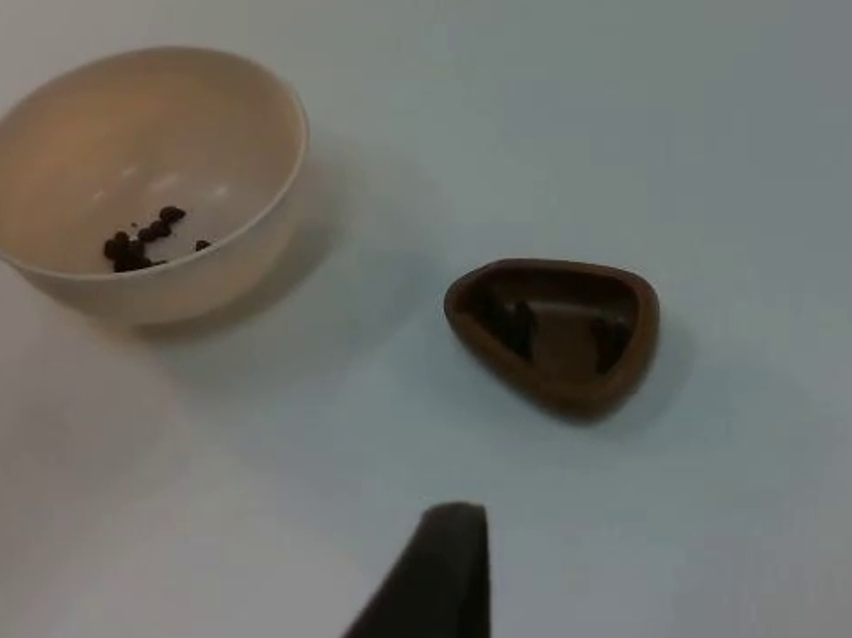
> Tell me the width of the cup in the real world. (in centimeters) A rough figure will do.
9 cm.
> Does the bowl or the cup sit farther from the camera?
The bowl.
